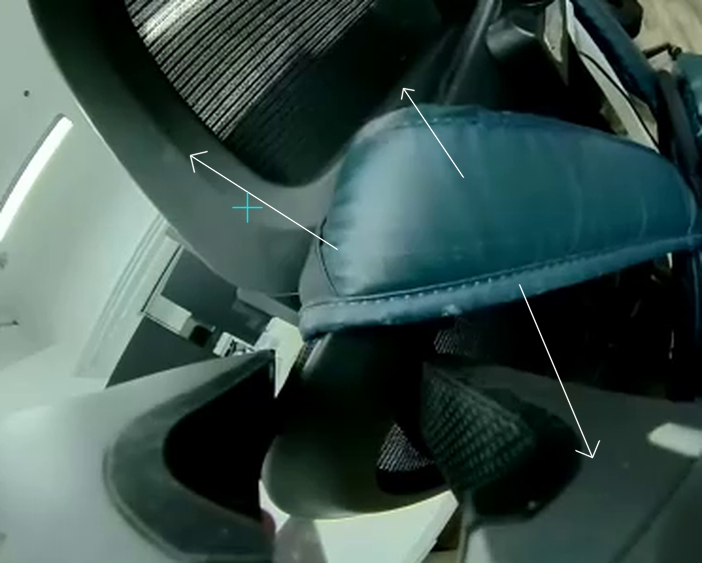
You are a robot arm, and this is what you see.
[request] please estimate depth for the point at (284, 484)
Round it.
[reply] about 9 cm
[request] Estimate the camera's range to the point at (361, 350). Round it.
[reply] about 9 cm
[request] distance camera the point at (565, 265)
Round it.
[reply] about 8 cm
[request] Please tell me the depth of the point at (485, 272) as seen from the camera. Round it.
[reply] about 8 cm
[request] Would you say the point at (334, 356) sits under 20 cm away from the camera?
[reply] yep
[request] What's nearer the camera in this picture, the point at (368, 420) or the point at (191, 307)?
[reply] the point at (368, 420)
